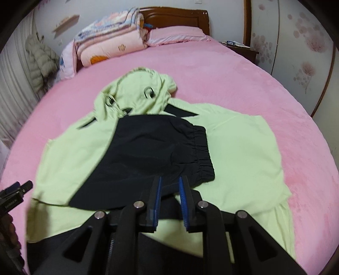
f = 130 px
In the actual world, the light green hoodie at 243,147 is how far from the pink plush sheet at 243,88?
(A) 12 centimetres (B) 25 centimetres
B
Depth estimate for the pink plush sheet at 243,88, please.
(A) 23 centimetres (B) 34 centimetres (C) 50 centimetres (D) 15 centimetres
B
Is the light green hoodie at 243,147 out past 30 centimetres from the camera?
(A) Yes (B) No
B
